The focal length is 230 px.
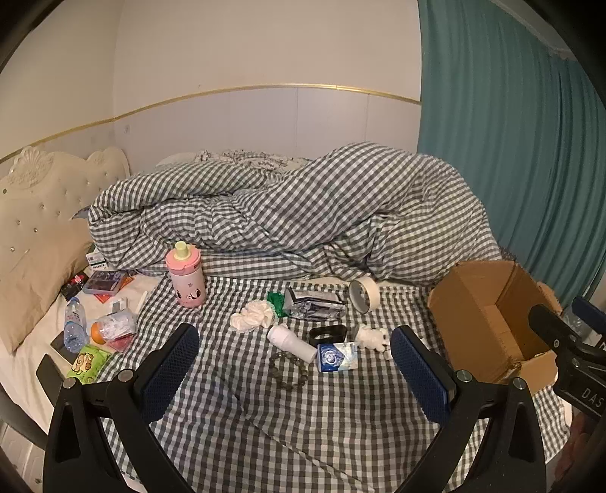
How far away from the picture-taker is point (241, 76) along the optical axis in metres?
0.995

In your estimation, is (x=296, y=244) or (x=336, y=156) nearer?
(x=336, y=156)

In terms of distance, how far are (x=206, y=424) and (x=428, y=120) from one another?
65.46 inches

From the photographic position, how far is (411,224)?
51.6cm

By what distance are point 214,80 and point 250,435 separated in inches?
60.82

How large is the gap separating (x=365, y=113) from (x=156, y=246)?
1210 mm

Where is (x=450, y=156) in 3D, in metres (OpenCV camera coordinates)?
(1.028, -0.680, 1.172)

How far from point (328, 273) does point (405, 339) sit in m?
0.526

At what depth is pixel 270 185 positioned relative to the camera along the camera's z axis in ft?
1.732

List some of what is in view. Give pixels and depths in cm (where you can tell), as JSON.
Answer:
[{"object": "case", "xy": [106, 283], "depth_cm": 54.1}, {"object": "pink bottle", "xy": [186, 276], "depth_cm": 47.4}, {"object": "water bottle", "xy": [74, 324]}, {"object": "pillow", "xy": [41, 273]}, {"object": "bunched checked duvet", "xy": [284, 212], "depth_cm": 52.0}, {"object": "open cardboard box", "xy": [488, 322], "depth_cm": 27.9}]

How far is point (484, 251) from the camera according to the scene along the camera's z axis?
508mm

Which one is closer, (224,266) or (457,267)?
(457,267)

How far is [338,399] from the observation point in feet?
1.115

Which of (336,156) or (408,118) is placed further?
(408,118)

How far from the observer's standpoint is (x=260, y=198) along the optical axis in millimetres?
523

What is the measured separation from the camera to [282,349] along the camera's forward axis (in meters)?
0.423

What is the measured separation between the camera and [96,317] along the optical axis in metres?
0.447

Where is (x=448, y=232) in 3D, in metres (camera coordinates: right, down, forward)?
(0.391, -0.070, 0.498)
